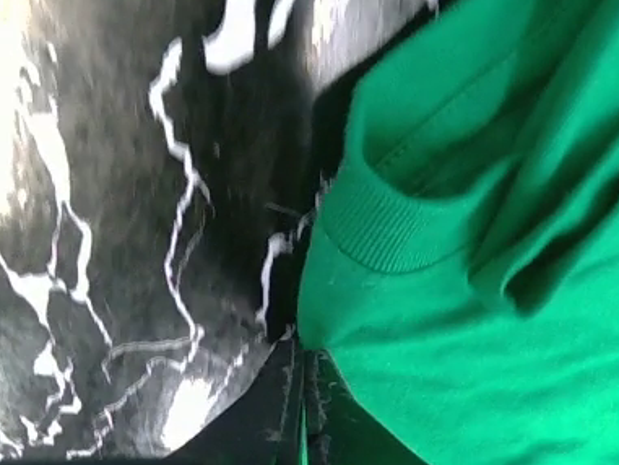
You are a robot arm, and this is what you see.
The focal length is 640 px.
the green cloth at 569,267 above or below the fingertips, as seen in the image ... Above.
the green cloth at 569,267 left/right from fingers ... Right: 5.9cm.
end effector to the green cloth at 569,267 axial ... 1.2cm.
